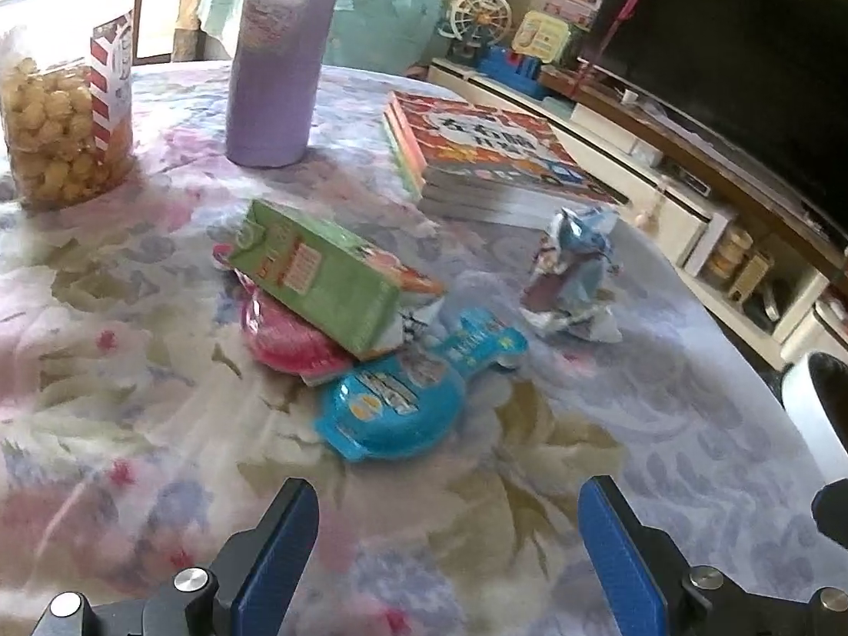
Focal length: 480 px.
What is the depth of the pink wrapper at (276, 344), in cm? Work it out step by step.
Actual size ≈ 2.4 cm
Endpoints: (262, 364), (298, 315)
Apparent size = √((298 - 262)² + (364 - 315)²) = 61 px
Depth = focal length × actual size / apparent size = 480 × 2.4 / 61 = 18.9 cm
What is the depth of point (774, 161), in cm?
107.3
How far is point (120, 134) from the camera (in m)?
0.206
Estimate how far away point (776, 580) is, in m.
0.175
